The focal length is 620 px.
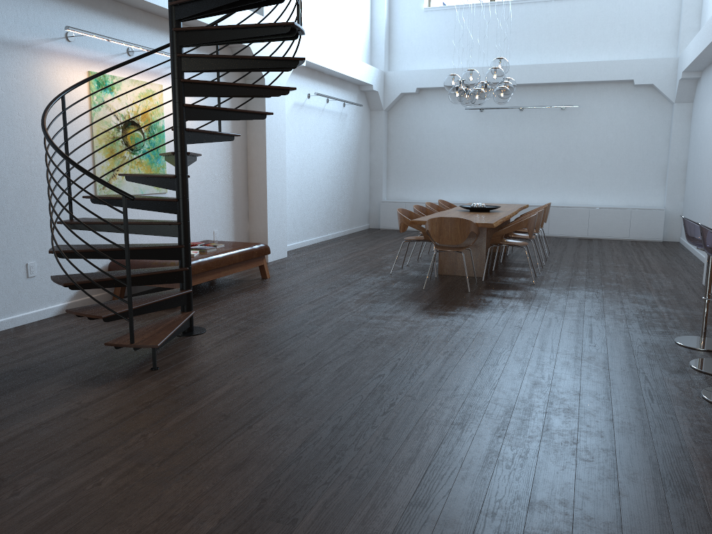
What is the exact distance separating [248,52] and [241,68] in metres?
3.50

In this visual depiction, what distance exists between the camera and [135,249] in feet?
16.0

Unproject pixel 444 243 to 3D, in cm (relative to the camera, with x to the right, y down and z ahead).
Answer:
(99, -27, 692)

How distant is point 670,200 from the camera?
37.9 ft

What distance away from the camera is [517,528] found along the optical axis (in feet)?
7.87

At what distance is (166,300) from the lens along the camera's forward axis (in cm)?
485

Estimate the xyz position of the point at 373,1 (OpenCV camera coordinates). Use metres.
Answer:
(0.36, -5.59, 12.96)

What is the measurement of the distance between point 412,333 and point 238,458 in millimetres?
2478

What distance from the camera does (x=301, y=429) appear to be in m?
3.29

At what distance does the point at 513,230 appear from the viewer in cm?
731

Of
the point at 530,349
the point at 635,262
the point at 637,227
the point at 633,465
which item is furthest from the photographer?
the point at 637,227

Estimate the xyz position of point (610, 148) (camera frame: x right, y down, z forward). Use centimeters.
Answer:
(497, -232, 1205)

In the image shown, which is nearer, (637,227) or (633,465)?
(633,465)

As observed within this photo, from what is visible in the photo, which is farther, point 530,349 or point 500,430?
point 530,349

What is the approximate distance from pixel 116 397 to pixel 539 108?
35.6ft

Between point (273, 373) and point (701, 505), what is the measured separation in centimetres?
257

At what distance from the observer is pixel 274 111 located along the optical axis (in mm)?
8739

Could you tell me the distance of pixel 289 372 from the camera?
4186 mm

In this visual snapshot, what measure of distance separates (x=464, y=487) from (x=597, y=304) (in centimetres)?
413

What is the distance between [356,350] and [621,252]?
698 centimetres

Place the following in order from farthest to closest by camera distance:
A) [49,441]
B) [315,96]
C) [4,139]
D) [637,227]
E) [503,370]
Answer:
[637,227] > [315,96] > [4,139] > [503,370] > [49,441]

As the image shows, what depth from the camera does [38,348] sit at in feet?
15.4
